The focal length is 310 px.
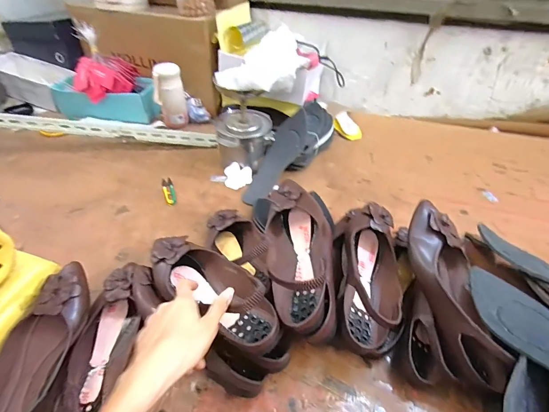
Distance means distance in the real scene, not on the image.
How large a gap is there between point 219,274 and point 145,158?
487 millimetres

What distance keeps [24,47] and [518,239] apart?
148.7 cm

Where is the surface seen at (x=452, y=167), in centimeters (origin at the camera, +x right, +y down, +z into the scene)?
(48.3, -10.5, 85.0)

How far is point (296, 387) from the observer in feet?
1.438

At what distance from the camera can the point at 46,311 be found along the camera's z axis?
0.441m

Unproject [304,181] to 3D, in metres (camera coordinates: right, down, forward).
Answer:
(0.074, -0.061, 0.779)

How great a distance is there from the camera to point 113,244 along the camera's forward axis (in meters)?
0.628

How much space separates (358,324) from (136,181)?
24.24 inches

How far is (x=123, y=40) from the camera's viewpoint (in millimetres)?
999

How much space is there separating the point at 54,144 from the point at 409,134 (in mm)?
1027

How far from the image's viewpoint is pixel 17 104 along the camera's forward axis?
1021mm

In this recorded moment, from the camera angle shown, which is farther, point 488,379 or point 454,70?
point 454,70

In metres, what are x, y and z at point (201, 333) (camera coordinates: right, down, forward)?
(-0.076, 0.133, 0.328)

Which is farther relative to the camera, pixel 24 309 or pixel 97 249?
pixel 97 249

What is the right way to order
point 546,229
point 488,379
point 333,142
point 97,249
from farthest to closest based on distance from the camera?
point 333,142
point 546,229
point 97,249
point 488,379

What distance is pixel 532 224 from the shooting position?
68.9 cm

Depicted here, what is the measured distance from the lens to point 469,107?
1.023 metres

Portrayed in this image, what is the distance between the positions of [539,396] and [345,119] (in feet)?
2.661

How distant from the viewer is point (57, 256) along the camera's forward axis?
0.592 m

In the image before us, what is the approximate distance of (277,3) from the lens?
3.158 ft

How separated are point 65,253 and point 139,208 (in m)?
0.166

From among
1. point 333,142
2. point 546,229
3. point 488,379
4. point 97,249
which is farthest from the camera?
point 333,142

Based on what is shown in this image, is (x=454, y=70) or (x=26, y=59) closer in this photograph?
(x=454, y=70)
